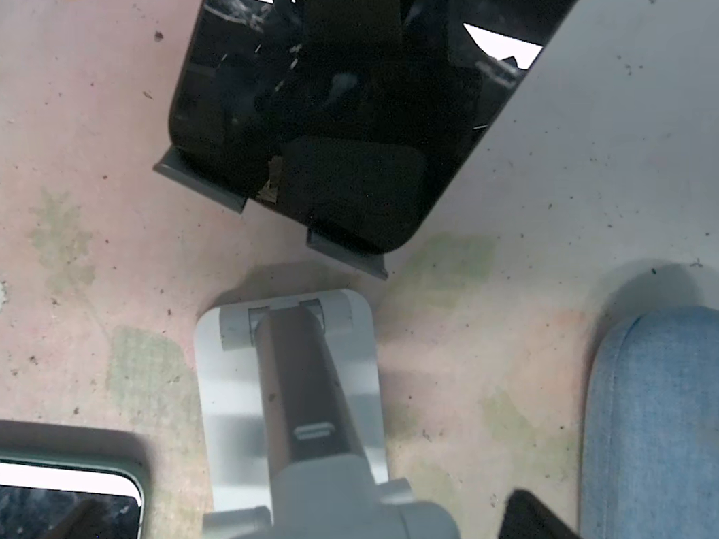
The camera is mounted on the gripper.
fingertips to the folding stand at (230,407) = 0.08m
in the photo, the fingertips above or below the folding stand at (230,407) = below
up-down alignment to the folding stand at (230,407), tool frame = down: 0.04m
